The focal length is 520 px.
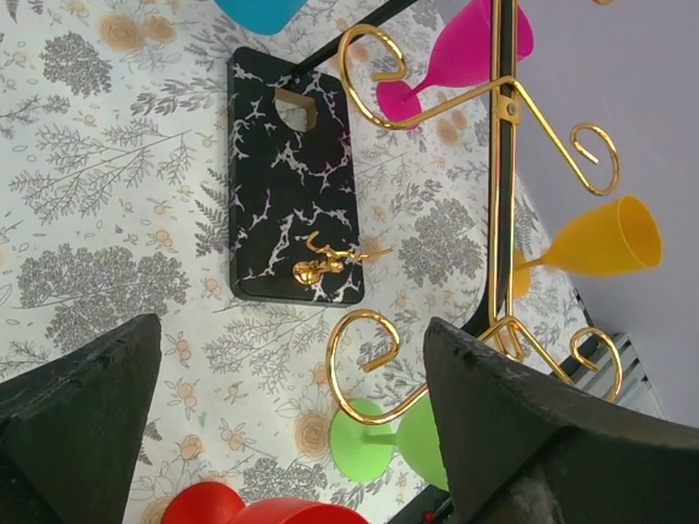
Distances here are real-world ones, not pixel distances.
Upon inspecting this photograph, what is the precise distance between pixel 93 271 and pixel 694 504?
0.41m

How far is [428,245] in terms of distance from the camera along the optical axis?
63.2 cm

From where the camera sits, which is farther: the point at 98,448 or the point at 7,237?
the point at 7,237

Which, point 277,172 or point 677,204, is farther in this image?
point 677,204

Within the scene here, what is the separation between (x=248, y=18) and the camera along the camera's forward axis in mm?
383

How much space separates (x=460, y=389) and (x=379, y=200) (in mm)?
497

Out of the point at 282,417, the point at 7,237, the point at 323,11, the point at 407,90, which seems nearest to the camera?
the point at 7,237

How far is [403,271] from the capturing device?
1.954 ft

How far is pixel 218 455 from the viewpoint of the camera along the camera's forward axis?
0.41 metres

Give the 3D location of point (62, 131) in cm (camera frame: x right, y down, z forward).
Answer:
(-23.8, -10.8, 40.5)

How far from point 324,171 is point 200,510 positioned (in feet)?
1.10

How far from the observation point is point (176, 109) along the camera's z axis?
0.48 metres

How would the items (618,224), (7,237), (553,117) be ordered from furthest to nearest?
1. (553,117)
2. (618,224)
3. (7,237)

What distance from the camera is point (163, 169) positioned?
17.75 inches

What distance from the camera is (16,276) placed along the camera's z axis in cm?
35.6

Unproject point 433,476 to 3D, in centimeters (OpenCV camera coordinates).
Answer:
(6.0, 15.6, 38.6)

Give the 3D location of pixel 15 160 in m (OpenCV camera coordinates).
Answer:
(-0.261, -0.079, 0.377)

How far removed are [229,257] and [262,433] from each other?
15.8cm

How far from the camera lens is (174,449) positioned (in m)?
0.39

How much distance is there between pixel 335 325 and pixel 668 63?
549mm

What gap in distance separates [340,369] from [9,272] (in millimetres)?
300

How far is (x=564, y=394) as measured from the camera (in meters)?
0.09

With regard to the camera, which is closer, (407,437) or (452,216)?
(407,437)
